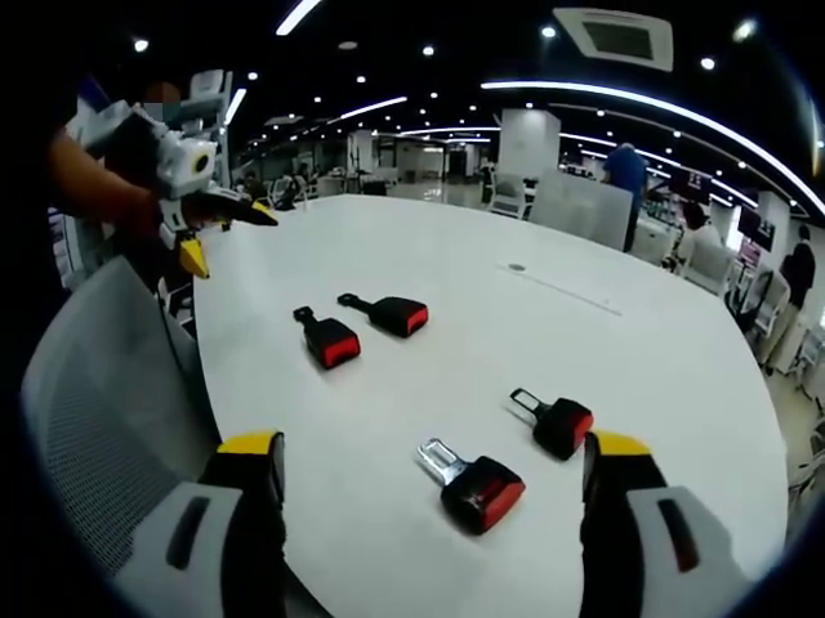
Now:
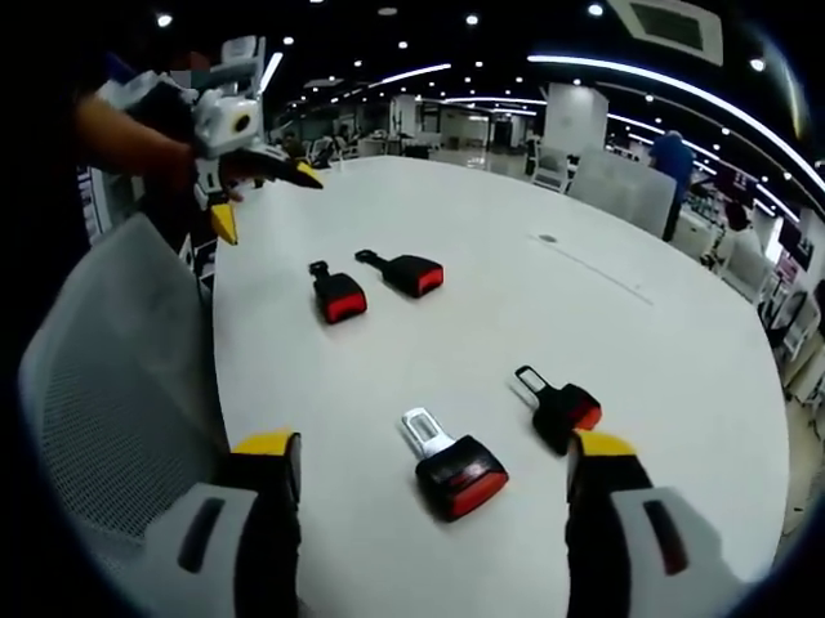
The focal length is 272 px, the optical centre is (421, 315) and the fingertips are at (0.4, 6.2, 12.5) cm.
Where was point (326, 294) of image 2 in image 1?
[319, 340]
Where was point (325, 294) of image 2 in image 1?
[318, 340]
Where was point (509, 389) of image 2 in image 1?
[507, 411]
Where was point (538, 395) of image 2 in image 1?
[534, 413]
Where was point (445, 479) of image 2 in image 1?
[473, 496]
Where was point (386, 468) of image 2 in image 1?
[410, 496]
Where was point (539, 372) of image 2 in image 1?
[532, 393]
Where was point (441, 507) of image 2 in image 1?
[470, 523]
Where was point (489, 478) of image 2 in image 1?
[509, 489]
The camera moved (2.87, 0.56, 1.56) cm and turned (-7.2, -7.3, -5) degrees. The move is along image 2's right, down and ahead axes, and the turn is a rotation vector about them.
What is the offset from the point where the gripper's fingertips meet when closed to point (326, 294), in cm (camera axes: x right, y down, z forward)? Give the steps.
Match in image 1: (319, 340)
Lens distortion: small
Corrected for the turn = (319, 340) rotated by (7.2, 7.3, 5) degrees = (357, 298)
Parallax in x = 357 − 326 = 31 px
Pixels from centre = 357 − 421 = -64 px
Depth = (focal length × move right − pixels from centre × move ahead) / parallax = (272 × 2.87 − (-64) × 1.56) / 31 = (780.64 − (-99.84)) / 31 = 880.48 / 31 = 28.4 cm
Right of the camera ≈ -10.3 cm
Down from the camera ≈ -2.4 cm
Offset = (right, down, depth) − fingertips = (-10.3, -2.4, 28.4) − (0.4, 6.2, 12.5) = (-10.7, -8.6, 15.9) cm
Would the fingertips close on that exact spot? no
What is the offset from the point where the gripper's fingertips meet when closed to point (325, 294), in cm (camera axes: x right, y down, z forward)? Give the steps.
Match in image 1: (318, 340)
Lens distortion: small
Corrected for the turn = (318, 340) rotated by (7.2, 7.3, 5) degrees = (356, 298)
Parallax in x = 356 − 325 = 31 px
Pixels from centre = 356 − 421 = -65 px
Depth = (focal length × move right − pixels from centre × move ahead) / parallax = (272 × 2.87 − (-65) × 1.56) / 31 = (780.64 − (-101.4)) / 31 = 882.04 / 31 = 28.5 cm
Right of the camera ≈ -10.5 cm
Down from the camera ≈ -2.4 cm
Offset = (right, down, depth) − fingertips = (-10.5, -2.4, 28.5) − (0.4, 6.2, 12.5) = (-10.9, -8.6, 16.0) cm
Would the fingertips close on that exact spot? no
